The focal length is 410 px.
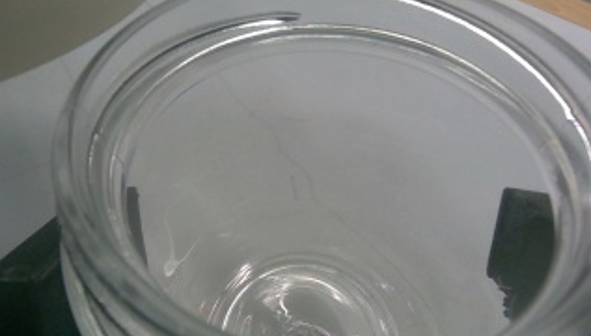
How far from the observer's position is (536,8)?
1.372 feet

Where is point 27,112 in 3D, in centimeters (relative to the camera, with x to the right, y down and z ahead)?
(-19.1, -3.9, 28.1)

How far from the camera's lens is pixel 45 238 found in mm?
68

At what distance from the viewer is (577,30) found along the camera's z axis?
1.262ft

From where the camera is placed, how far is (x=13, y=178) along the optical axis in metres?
0.239

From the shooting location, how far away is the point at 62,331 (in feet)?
0.210

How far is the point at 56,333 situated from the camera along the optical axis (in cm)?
6.2

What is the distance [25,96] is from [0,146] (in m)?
0.054

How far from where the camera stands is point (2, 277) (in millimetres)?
58

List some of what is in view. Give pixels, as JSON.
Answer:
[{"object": "glass jar", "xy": [351, 200]}]

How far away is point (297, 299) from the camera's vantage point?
17.1 cm

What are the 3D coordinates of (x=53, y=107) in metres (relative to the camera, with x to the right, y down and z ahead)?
(-0.175, -0.044, 0.286)
